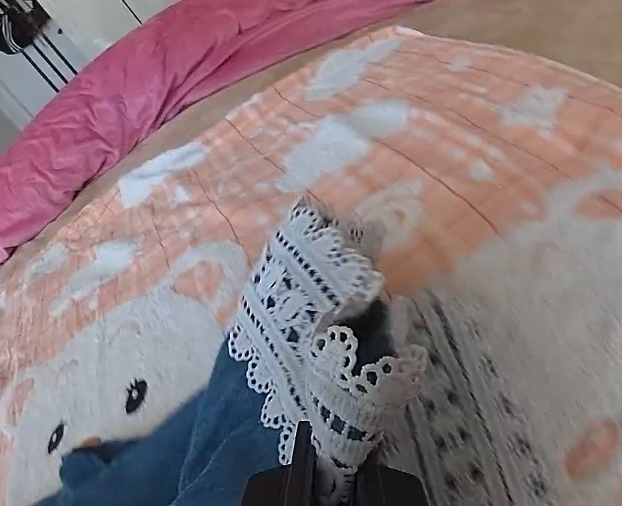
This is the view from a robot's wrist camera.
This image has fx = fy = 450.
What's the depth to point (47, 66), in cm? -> Around 280.3 cm.
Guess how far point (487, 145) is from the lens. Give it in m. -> I'd estimate 0.313 m.
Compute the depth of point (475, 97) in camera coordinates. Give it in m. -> The camera is 0.368 m from point (475, 97).
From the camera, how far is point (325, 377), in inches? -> It's about 3.8 in away.
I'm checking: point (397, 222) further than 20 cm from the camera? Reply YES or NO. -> YES
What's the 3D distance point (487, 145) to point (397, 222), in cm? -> They're about 9.4 cm apart.
